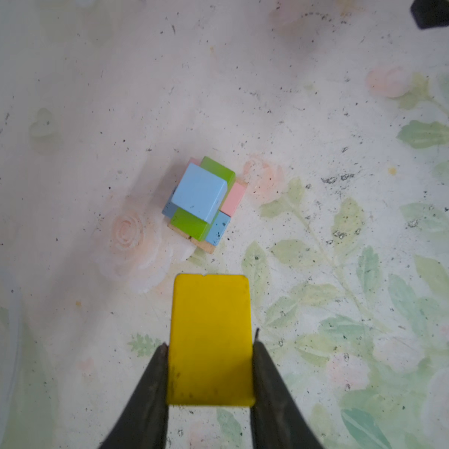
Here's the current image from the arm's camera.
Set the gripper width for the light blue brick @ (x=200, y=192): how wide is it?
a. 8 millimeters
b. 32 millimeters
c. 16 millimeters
b
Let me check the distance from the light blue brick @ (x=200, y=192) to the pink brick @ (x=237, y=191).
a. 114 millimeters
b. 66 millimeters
b
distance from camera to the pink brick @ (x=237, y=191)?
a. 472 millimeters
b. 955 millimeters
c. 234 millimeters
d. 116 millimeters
c
